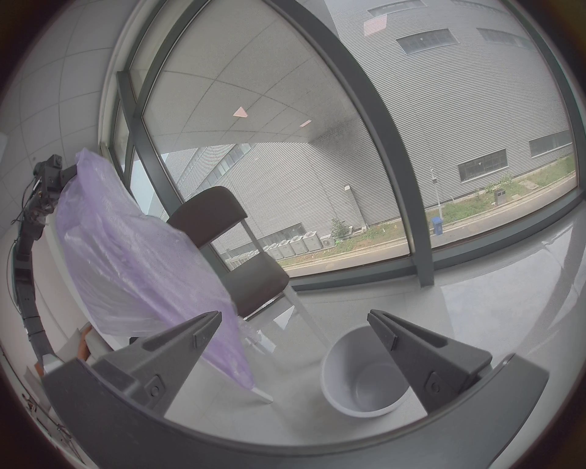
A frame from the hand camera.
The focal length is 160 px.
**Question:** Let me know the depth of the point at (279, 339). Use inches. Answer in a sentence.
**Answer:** Relative to the camera, the point at (279, 339) sits at a depth of 29.1 in.

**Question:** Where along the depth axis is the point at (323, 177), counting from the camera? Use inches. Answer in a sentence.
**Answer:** Along the camera's viewing axis, the point at (323, 177) is 27.4 in out.

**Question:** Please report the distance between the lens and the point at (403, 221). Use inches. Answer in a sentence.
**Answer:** In camera coordinates, the point at (403, 221) has a depth of 24.7 in.

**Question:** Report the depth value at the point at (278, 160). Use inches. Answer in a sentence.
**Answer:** Seen from the camera, the point at (278, 160) lies at a depth of 29.1 in.

